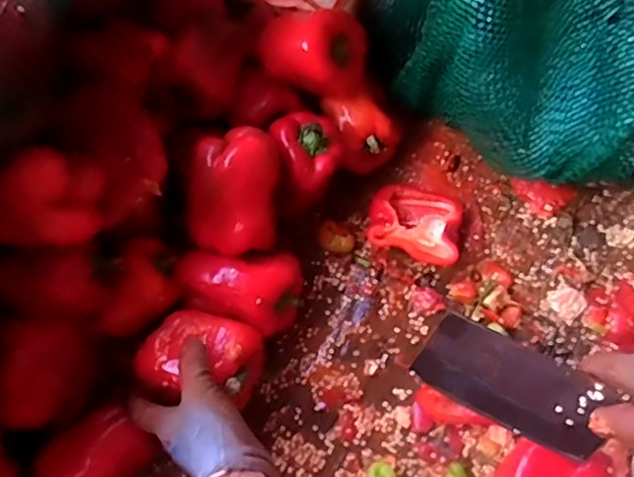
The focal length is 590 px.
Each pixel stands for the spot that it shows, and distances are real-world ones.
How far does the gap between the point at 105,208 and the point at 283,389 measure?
0.233m

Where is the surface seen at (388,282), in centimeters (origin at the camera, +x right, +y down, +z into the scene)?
(7.1, 4.4, 59.0)

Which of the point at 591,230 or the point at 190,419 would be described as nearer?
the point at 190,419

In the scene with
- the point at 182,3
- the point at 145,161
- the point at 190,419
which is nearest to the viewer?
the point at 190,419

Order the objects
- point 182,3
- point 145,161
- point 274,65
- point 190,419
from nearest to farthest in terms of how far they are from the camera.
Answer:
point 190,419 < point 145,161 < point 274,65 < point 182,3

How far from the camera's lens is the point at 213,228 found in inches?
21.15

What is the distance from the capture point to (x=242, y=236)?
54.0 cm

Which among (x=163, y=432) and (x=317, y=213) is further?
(x=317, y=213)

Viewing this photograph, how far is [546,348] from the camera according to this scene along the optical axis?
57.0 cm

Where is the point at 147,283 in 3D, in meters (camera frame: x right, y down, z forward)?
(-0.152, 0.040, 0.532)

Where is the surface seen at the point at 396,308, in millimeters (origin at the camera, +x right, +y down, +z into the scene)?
(78, 69, 580)

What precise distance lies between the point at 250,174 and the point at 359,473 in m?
0.285

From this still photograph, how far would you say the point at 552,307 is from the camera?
1.901ft

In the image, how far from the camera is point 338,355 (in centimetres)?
56.9

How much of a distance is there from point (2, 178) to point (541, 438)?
45.2cm

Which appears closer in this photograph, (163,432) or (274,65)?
(163,432)

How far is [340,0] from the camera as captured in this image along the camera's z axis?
60.9 cm

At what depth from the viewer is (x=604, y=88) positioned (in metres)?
0.539

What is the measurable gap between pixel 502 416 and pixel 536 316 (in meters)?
0.146

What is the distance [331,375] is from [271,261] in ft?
0.414

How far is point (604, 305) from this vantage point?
57.6 cm

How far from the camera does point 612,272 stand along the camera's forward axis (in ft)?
1.943

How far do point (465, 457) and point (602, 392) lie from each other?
153 mm
